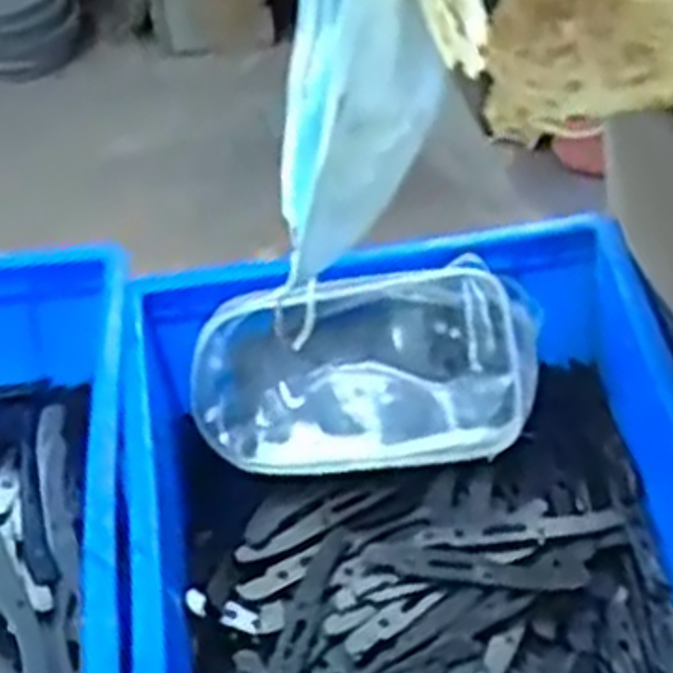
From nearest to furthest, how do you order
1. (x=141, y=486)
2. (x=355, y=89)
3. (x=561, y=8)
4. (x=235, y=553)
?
1. (x=561, y=8)
2. (x=355, y=89)
3. (x=141, y=486)
4. (x=235, y=553)

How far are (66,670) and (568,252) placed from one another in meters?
0.371

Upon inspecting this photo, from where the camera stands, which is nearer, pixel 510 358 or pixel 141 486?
pixel 141 486

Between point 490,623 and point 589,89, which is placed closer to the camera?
point 589,89

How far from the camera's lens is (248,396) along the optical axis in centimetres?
74.8

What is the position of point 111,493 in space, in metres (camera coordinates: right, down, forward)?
(-0.109, 0.077, 0.614)

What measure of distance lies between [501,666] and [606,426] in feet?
0.566

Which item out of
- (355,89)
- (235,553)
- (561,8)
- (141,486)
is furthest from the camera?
(235,553)

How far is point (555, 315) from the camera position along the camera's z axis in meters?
0.776

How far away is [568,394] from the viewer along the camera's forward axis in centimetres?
78.9

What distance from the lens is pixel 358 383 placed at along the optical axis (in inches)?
28.58

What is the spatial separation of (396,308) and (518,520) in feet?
0.459

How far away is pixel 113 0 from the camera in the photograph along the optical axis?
2.276m

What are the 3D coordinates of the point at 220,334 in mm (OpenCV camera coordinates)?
(-68, -1, 737)

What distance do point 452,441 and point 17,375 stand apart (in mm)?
313

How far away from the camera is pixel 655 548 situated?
0.696 metres

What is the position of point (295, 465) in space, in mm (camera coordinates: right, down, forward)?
(-24, 76, 741)

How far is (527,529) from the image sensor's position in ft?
2.334

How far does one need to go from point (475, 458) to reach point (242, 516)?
140mm

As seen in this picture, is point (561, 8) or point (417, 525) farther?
point (417, 525)

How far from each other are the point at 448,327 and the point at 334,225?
9.53 inches

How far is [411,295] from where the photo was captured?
28.39 inches

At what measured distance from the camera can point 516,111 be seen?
15.09 inches
